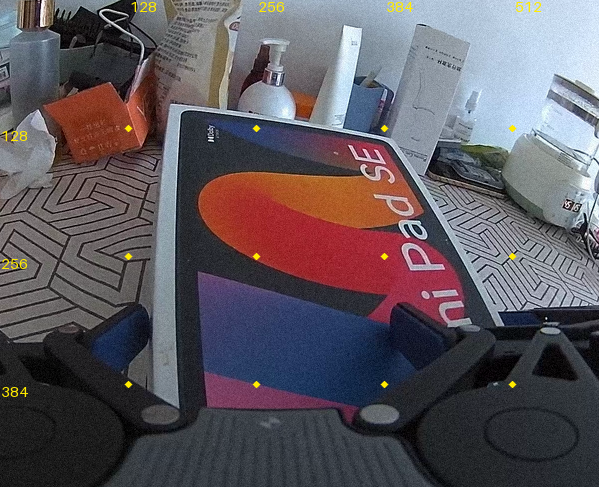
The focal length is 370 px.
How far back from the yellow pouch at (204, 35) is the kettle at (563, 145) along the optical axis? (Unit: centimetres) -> 15.3
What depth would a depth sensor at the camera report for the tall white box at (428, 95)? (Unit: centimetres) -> 47.0
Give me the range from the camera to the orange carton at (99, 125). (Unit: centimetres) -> 32.6
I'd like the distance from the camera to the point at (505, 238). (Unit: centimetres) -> 45.5
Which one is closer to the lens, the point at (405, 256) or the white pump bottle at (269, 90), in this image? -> point at (405, 256)
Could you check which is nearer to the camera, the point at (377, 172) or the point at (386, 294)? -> point at (386, 294)
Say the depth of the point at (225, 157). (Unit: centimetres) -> 19.4
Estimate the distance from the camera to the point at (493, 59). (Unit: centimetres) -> 55.3
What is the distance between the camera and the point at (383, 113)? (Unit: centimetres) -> 54.5
